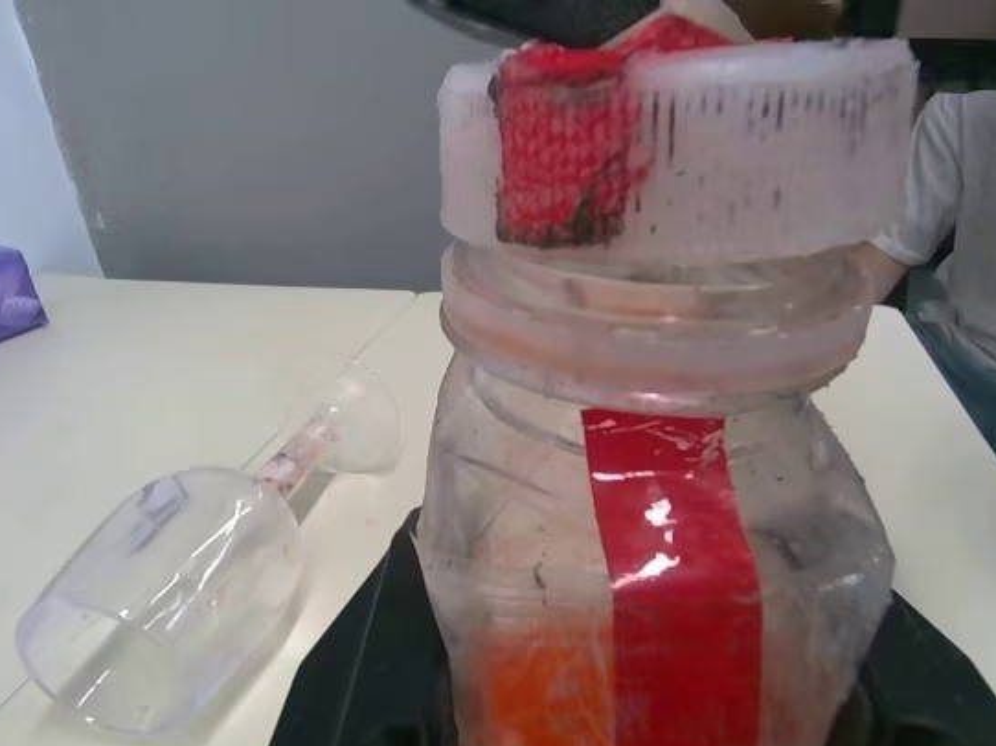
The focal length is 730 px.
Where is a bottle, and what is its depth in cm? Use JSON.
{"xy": [666, 739], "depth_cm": 6.0}
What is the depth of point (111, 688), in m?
0.236
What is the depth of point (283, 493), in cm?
29.7
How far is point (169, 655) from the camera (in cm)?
22.1
